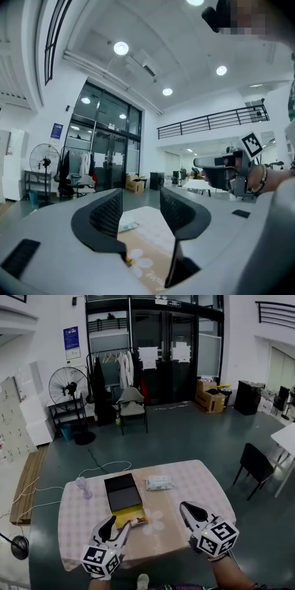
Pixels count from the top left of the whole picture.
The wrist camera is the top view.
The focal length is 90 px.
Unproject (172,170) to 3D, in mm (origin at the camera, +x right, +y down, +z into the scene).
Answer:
(2354, 2124, 7915)

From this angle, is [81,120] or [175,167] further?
[175,167]

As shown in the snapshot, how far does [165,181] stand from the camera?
5.200 m

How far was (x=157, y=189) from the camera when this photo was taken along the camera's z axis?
13.988 ft

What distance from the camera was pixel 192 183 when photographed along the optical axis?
229.6 cm

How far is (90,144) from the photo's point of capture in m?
2.999

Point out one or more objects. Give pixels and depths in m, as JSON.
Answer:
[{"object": "white packet", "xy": [129, 226], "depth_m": 0.520}]

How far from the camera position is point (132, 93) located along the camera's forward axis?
4.368m

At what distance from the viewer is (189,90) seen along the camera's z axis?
4.931 metres

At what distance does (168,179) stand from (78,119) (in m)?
5.892

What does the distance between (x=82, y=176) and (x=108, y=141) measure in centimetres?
192.2

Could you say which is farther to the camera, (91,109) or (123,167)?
(123,167)

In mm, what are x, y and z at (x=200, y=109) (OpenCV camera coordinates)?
(3336, -2347, 4829)

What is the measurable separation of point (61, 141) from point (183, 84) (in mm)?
6744

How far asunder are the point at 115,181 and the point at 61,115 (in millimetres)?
3434

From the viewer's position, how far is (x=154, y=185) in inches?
173.18

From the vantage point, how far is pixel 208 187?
168.0cm

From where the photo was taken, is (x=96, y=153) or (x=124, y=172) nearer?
(x=96, y=153)
